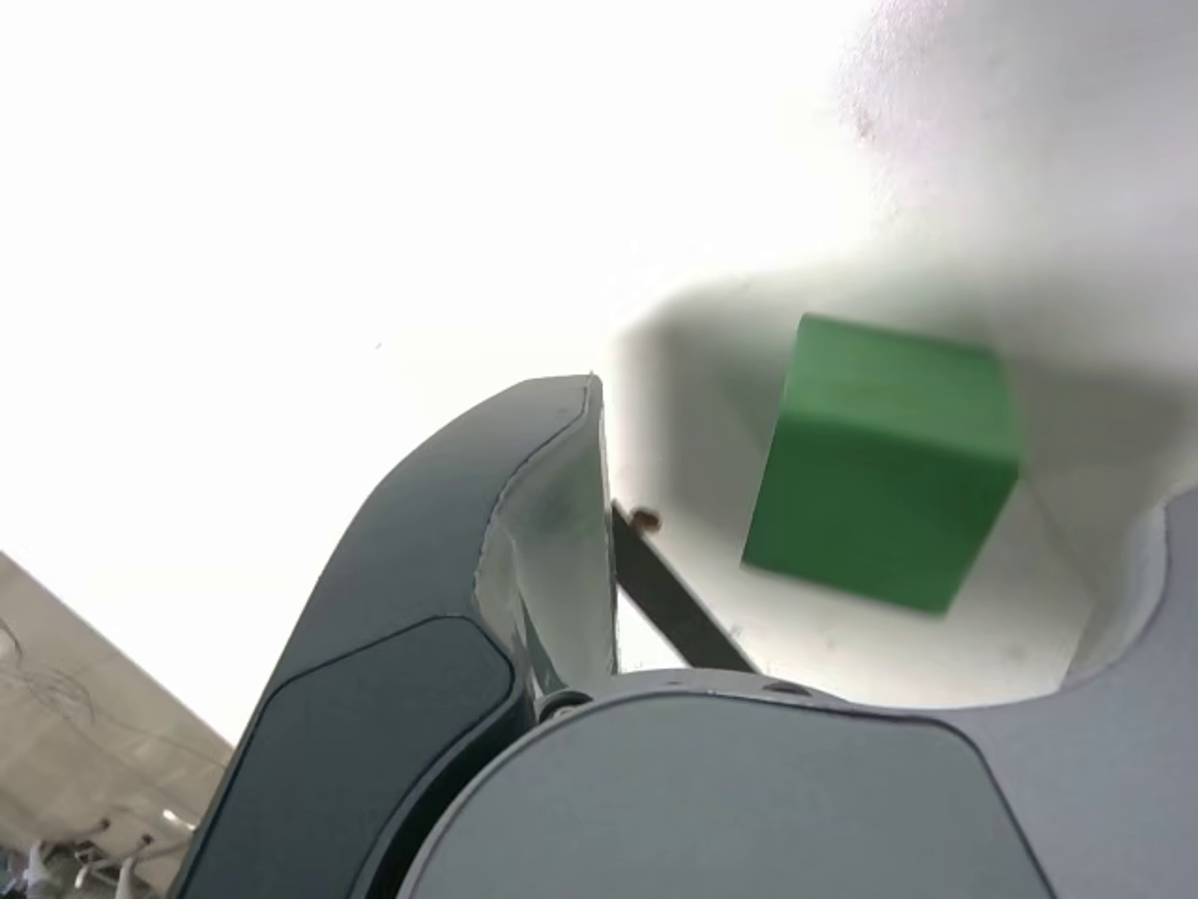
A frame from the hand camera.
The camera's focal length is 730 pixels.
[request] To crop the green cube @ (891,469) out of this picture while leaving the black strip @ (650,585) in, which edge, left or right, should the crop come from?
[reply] right
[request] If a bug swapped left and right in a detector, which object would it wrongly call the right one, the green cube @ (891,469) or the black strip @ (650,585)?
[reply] the black strip
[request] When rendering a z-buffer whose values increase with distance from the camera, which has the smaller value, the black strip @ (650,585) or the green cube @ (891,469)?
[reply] the green cube
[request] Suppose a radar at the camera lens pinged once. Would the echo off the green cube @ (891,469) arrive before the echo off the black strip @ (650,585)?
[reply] yes
